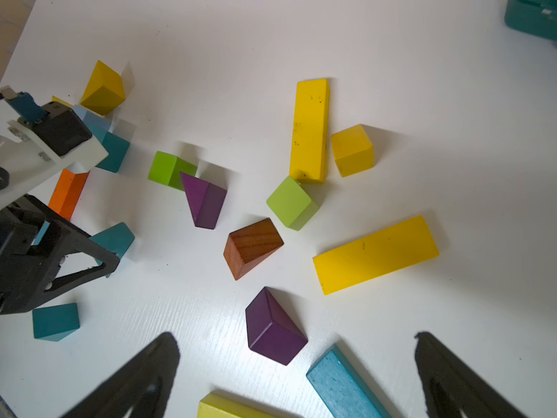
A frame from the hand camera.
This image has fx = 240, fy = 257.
Input: How long is a straight line from the fingertips to the yellow block @ [402, 245], in centimeters?
Output: about 12.1 centimeters
Input: How long is a straight line from the fingertips to the orange bar @ [70, 183], in centimeters?
Output: about 37.1 centimeters
Input: How long is a straight line from the fingertips to the green cube @ [290, 202], in centimeters?
Output: about 11.7 centimeters
Input: How long is a straight line from the fingertips to the yellow bar @ [223, 414], in centimeters?
Output: about 16.3 centimeters
